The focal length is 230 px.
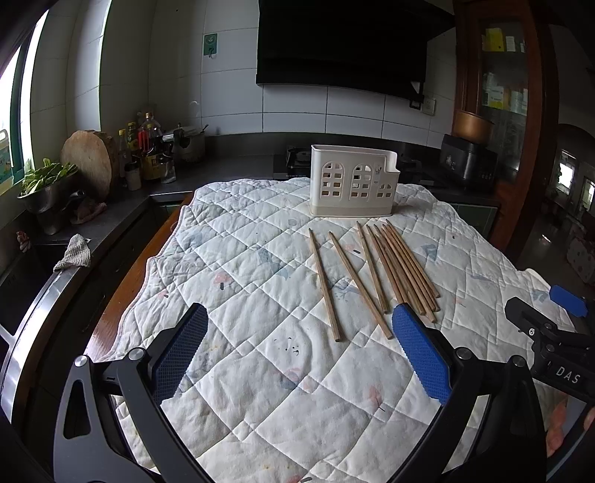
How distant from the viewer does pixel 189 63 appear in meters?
0.809

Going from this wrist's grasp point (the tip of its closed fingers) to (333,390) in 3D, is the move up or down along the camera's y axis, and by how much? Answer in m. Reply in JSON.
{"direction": "down", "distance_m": 0.106}

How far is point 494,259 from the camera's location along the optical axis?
356 millimetres

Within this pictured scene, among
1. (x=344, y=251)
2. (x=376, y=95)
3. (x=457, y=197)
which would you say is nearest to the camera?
(x=344, y=251)

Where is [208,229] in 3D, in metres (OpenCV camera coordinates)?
(-0.180, -0.023, 0.425)

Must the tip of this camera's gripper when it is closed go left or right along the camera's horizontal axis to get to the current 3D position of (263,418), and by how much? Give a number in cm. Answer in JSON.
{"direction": "left", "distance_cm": 3.1}

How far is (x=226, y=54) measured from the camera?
0.821m

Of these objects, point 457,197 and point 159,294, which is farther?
point 457,197

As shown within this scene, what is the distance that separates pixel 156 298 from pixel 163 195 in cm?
53.2

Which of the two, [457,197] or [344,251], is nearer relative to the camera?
[344,251]

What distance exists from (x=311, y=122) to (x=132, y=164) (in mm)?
867

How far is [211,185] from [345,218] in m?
0.409

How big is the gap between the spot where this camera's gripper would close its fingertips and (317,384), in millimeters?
118

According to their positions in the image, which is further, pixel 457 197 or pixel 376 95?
pixel 376 95

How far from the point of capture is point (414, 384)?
0.579ft

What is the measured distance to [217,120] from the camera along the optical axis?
101.4 cm

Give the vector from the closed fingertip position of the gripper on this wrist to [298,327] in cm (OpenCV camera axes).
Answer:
(-0.1, 6.2, 11.5)

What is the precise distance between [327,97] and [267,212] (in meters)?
0.875

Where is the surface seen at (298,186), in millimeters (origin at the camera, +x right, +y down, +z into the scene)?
(-3, -153, 632)

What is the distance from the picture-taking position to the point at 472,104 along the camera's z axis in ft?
2.938

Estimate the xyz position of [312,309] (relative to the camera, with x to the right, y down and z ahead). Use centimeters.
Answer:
(1.5, 8.4, 27.1)

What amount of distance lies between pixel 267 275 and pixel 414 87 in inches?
50.15

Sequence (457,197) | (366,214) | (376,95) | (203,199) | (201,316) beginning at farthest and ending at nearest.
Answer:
(376,95) > (457,197) > (203,199) > (366,214) > (201,316)

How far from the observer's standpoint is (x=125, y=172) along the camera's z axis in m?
0.659

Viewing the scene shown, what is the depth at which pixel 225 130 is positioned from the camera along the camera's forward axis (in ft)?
3.447

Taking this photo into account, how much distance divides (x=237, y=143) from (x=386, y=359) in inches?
44.91

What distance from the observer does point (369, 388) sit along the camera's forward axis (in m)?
0.180
